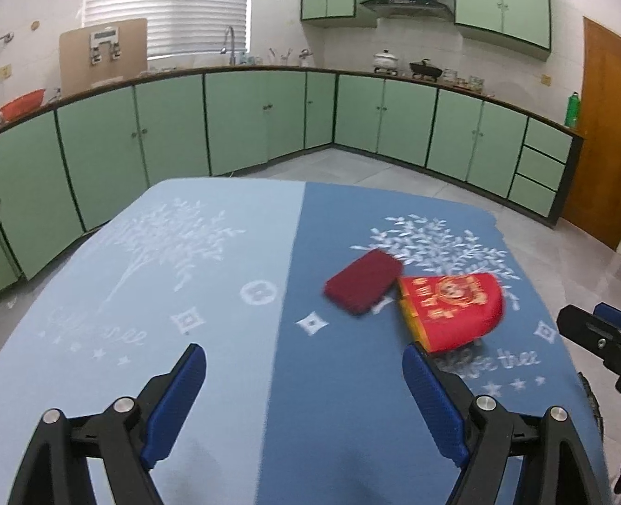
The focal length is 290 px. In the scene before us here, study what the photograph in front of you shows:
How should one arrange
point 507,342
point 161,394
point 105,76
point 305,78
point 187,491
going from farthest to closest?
point 305,78, point 105,76, point 507,342, point 187,491, point 161,394

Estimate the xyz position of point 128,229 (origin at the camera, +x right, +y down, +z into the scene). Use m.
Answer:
(-0.242, -0.034, 0.324)

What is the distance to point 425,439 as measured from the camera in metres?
0.141

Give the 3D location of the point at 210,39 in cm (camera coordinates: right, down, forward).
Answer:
(-75.9, -168.2, 166.5)

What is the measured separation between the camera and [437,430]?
74 millimetres

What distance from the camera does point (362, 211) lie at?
38.7cm

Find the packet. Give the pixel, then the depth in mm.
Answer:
(362, 281), 247 mm

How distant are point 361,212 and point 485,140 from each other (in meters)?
1.963

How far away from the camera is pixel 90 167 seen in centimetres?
105.9

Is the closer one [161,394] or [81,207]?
[161,394]

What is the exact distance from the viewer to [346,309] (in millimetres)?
235

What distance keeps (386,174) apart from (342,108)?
81.9 cm

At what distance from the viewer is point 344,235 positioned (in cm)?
33.2

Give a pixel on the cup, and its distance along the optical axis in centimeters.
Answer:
[451, 314], 18.8 centimeters

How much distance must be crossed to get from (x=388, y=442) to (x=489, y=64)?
281.7 cm

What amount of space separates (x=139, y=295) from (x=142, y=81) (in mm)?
1437

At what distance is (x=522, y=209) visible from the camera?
1.707m

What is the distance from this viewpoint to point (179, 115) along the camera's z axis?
1347mm

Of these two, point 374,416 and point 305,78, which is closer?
point 374,416
